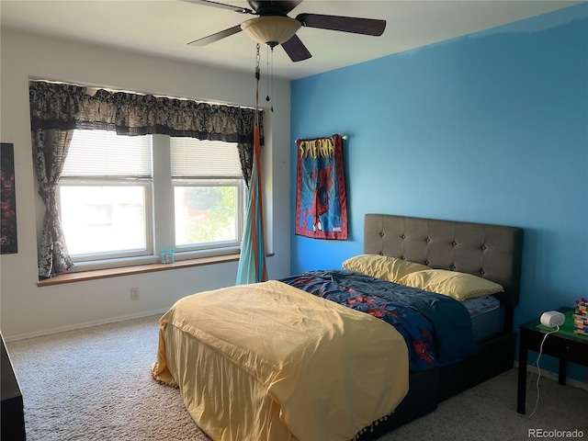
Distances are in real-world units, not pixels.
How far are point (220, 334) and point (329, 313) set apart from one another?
62cm

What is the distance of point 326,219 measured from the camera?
4.54 meters

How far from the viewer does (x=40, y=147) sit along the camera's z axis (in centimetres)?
364

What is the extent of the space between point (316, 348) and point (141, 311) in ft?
8.78

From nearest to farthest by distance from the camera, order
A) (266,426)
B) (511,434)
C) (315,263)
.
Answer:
(266,426), (511,434), (315,263)

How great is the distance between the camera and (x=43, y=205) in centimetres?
376

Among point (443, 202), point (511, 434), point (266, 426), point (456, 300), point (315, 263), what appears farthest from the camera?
point (315, 263)

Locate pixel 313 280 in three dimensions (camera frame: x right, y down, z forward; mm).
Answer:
(150, 456, 3270)

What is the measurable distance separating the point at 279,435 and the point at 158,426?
2.89ft

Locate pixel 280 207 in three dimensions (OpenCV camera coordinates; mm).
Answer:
(-154, -154, 4988)

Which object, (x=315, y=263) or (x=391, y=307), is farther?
(x=315, y=263)

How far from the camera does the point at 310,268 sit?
488 centimetres

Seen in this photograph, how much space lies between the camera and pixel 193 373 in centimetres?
249

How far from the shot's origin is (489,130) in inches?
126

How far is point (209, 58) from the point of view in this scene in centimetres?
397

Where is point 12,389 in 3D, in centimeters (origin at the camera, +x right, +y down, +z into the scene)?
(-81, 48, 124)

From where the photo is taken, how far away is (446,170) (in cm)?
348

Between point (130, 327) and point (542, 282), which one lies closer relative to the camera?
point (542, 282)

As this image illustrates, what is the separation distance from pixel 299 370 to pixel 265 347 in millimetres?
239

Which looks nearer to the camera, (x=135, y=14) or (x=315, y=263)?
(x=135, y=14)

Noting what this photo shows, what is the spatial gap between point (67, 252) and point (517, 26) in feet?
13.3

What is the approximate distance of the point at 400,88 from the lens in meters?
3.78

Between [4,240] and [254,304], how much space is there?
2.19 metres
